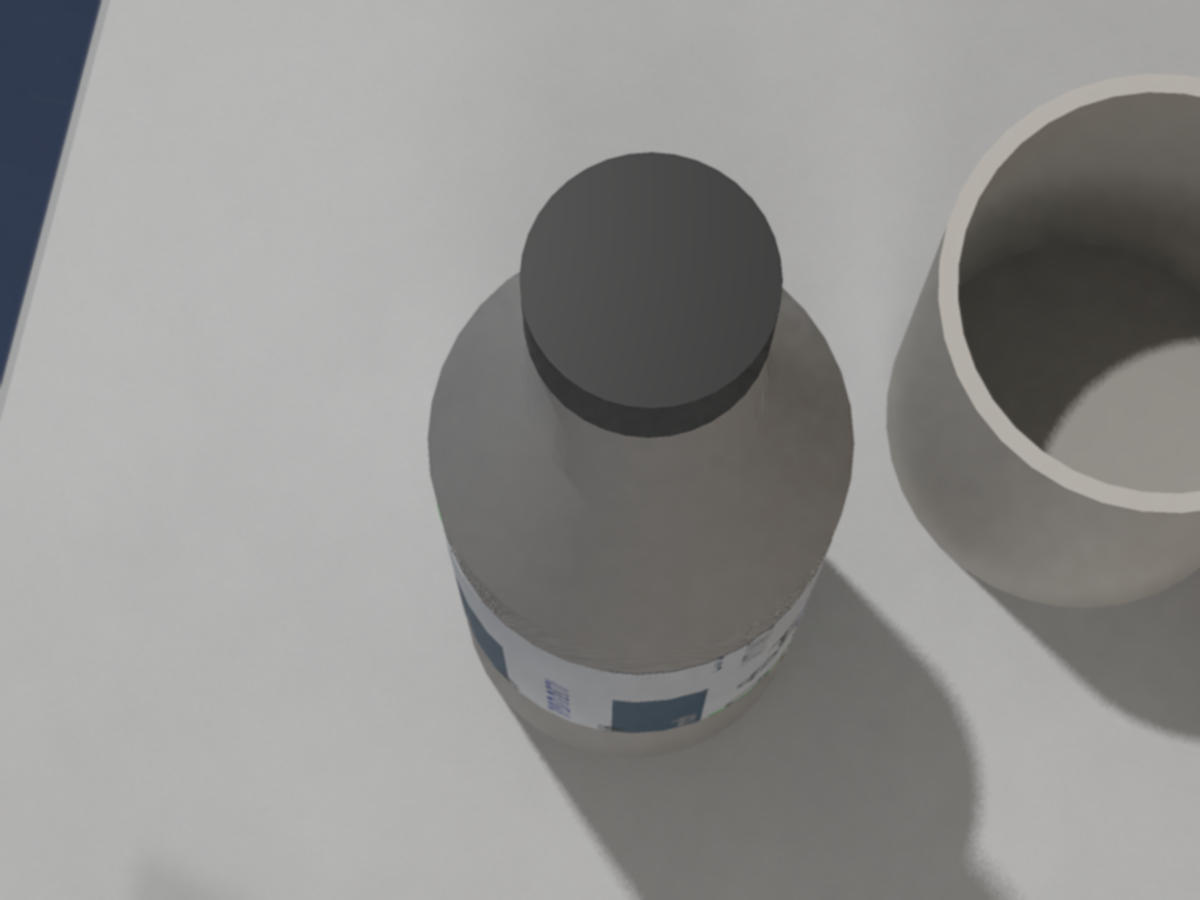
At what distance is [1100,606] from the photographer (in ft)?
2.012

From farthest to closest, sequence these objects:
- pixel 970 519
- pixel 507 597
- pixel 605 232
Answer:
pixel 970 519 > pixel 507 597 > pixel 605 232

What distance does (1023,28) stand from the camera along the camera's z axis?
63.5 cm

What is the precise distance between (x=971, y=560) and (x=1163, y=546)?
0.060m

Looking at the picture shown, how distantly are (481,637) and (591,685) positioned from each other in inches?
1.68

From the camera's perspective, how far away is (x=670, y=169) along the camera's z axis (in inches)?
15.36

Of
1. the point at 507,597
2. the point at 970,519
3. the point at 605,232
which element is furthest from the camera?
the point at 970,519

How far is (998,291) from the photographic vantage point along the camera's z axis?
621 mm

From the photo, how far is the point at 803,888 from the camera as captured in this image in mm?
604

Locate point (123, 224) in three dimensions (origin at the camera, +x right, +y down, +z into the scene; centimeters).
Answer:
(-8.8, -4.2, 62.8)

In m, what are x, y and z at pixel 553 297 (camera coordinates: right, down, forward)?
(-0.005, -0.017, 0.387)

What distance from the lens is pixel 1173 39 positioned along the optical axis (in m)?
0.635

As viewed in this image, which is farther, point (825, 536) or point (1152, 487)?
point (1152, 487)

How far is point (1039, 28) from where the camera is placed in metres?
0.635

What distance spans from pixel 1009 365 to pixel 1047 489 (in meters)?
0.094

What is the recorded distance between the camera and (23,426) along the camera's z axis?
2.035 ft

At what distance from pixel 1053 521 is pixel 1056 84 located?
4.70 inches

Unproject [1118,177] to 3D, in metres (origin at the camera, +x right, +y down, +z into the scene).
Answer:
(0.088, -0.046, 0.579)

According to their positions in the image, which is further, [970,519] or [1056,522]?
[970,519]

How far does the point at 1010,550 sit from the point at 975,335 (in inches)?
2.16

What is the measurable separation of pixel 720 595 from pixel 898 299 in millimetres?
173

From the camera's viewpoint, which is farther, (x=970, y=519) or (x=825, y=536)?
(x=970, y=519)

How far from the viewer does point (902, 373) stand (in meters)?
0.588
